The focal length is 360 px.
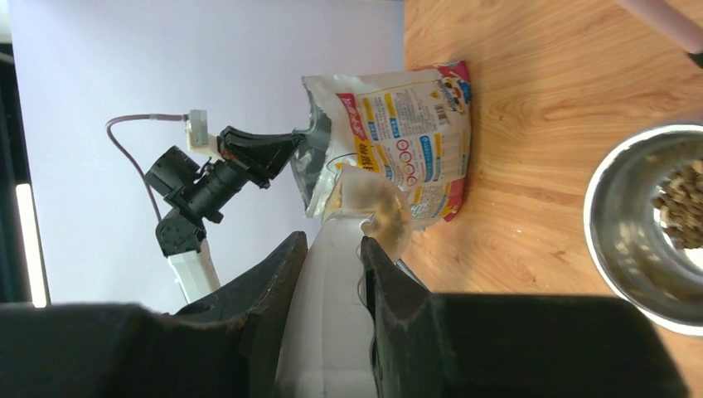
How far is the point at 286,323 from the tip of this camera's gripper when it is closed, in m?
0.05

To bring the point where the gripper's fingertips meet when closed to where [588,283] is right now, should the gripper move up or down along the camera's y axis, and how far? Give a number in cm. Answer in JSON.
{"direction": "down", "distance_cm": 7.0}

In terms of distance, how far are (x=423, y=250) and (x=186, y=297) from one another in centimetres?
50.6

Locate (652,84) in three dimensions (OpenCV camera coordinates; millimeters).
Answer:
(248, -91, 287)

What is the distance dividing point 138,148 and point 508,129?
850 mm

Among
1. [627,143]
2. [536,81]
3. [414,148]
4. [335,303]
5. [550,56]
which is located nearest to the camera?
[335,303]

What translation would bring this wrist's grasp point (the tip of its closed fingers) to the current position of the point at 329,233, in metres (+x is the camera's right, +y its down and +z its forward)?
(-0.002, -0.003, -0.002)

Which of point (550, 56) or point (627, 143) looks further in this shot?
point (550, 56)

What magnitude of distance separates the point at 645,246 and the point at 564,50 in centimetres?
22.1

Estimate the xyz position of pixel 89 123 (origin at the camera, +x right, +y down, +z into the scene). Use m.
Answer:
(-0.633, -0.181, 0.861)

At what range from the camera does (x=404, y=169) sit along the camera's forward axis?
519 mm

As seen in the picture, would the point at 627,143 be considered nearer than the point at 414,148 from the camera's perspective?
Yes

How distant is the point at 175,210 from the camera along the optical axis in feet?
1.83

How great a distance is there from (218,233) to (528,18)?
83.2 cm

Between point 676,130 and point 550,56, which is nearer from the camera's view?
point 676,130

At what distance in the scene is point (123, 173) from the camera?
0.89 metres

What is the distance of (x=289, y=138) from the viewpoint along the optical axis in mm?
549

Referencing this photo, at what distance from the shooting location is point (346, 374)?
0.267ft

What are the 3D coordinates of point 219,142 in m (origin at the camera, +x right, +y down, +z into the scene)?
(-0.189, -0.080, 0.521)

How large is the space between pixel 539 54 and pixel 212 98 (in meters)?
0.75

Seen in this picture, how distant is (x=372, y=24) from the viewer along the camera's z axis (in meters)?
0.94

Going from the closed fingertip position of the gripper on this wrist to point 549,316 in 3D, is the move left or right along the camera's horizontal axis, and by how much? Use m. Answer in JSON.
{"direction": "right", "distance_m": 0.025}

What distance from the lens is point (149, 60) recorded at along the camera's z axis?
86.3 cm

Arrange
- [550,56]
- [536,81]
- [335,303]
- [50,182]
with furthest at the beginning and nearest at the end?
[50,182] → [536,81] → [550,56] → [335,303]

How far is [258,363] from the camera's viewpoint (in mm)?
74

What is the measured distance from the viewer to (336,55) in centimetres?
93.5

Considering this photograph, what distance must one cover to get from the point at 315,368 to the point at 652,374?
2.68 inches
